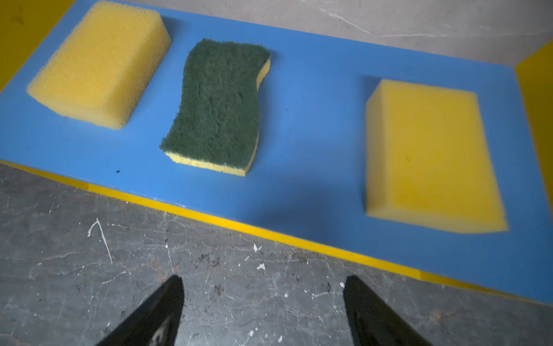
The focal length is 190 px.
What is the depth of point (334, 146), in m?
0.168
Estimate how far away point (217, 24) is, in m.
0.217
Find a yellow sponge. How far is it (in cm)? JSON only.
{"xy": [93, 80], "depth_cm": 16.0}
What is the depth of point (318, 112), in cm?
17.9
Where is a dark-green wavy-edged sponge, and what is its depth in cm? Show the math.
Position in the image: (212, 137)
Edges: (181, 96), (258, 112)
Apparent size = sqrt((258 - 181)**2 + (112 - 96)**2) = 79 px
Physical size ~ 6.4 cm
Distance from the camera = focal length * physical size / apparent size = 190 * 6.4 / 79 = 15.4 cm
